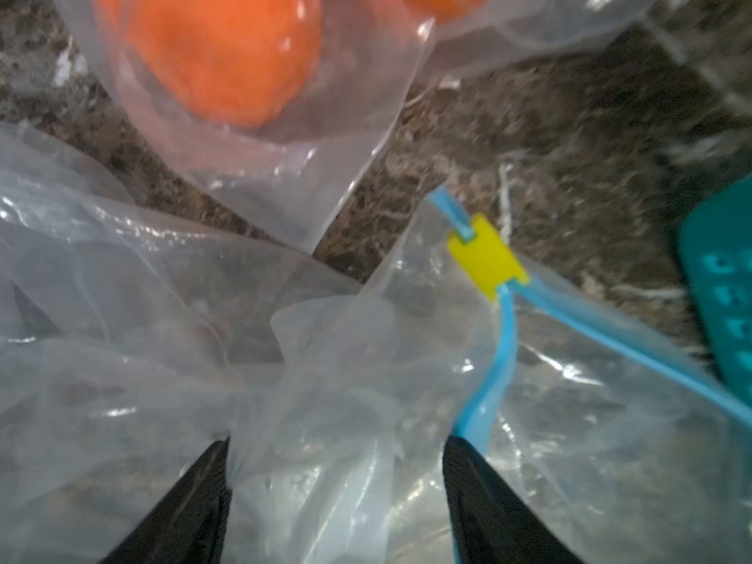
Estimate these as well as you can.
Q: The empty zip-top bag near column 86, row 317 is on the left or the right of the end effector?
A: For alignment with the empty zip-top bag near column 86, row 317, the direction of travel is left.
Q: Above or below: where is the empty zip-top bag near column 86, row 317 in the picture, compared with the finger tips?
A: The empty zip-top bag near column 86, row 317 appears above the finger tips in the picture.
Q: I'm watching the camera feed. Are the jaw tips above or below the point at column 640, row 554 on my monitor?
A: The jaw tips appear above the point at column 640, row 554 in the image.
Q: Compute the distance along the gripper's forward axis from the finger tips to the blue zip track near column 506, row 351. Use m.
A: The remaining forward travel before the fingers are even with the blue zip track near column 506, row 351 is 0.037 meters.
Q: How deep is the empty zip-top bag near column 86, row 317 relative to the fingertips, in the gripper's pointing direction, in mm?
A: Along the gripper's pointing direction, the empty zip-top bag near column 86, row 317 lies ahead of the fingertips by 54 millimeters.
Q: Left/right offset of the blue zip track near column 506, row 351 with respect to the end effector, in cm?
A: The side offset from the fingertips to the blue zip track near column 506, row 351 works out to 6.9 centimeters right.
